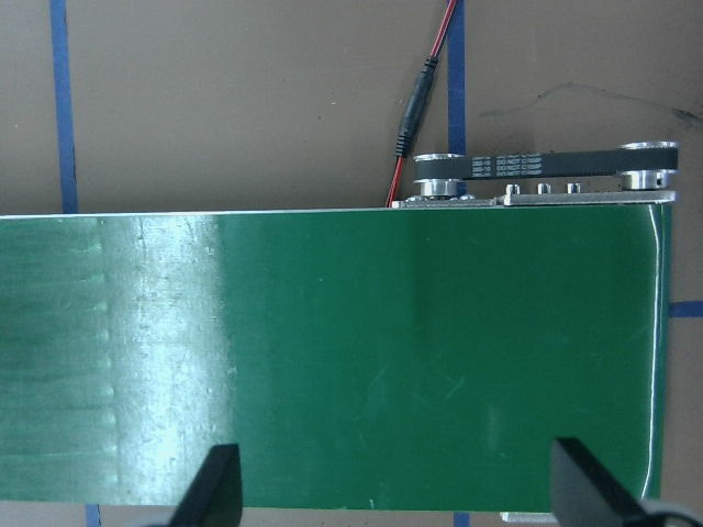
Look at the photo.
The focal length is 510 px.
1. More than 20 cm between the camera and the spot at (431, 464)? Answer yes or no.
Yes.
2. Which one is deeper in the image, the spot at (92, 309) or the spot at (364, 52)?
That's the spot at (364, 52).
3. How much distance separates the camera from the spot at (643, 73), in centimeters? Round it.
Roughly 30 cm from the viewpoint.
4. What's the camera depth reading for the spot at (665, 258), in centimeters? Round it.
Roughly 24 cm from the viewpoint.
